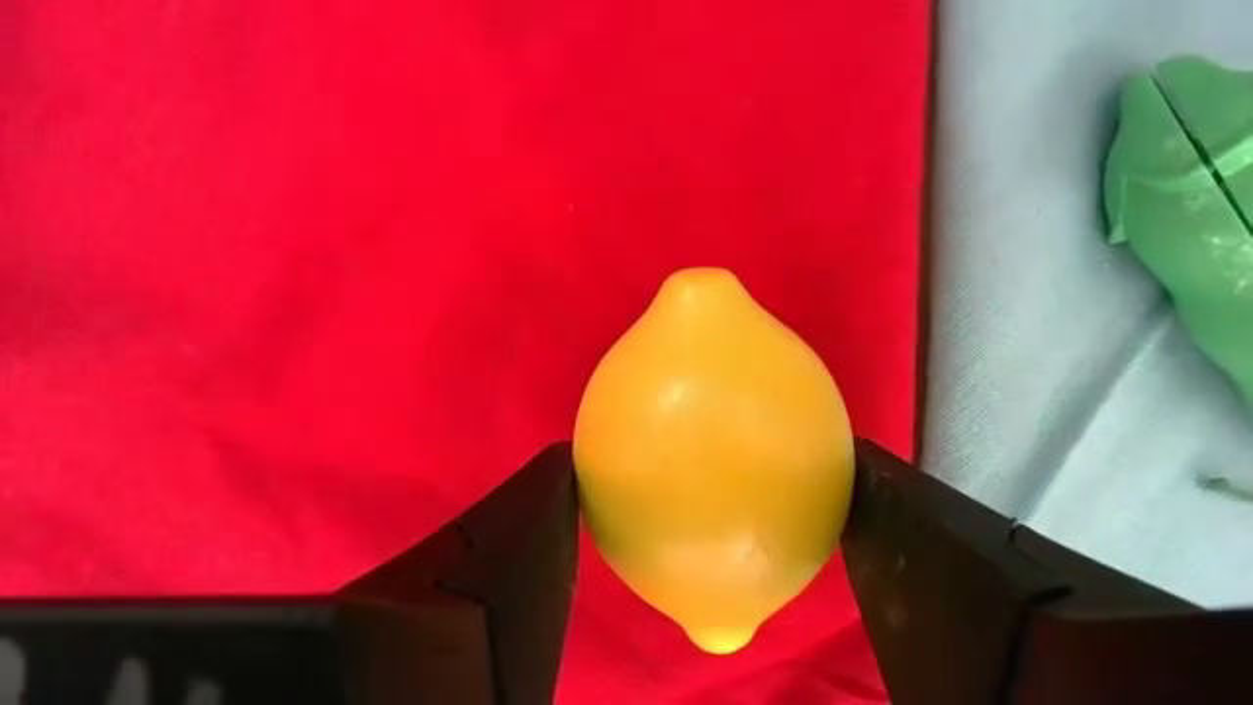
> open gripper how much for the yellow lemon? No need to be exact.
43 millimetres
